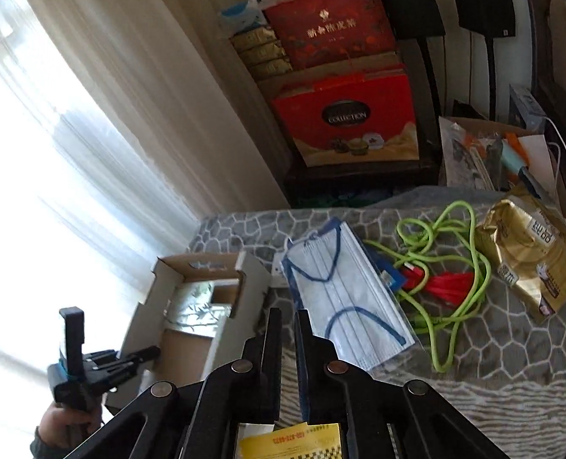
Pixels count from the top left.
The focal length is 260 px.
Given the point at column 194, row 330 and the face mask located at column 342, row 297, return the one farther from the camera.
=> The point at column 194, row 330
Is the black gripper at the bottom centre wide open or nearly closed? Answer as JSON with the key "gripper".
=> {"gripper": "nearly closed"}
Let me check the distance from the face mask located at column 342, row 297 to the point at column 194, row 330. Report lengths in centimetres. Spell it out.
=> Nineteen centimetres
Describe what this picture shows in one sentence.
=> A black gripper reaches over a patterned grey cloth holding a face mask, a tangled green cord, a crumpled gold packet and an open cardboard box, with a sheer curtain on the left and red boxes behind.
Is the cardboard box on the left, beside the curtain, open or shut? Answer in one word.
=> Open
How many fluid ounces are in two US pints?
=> 32 fluid ounces
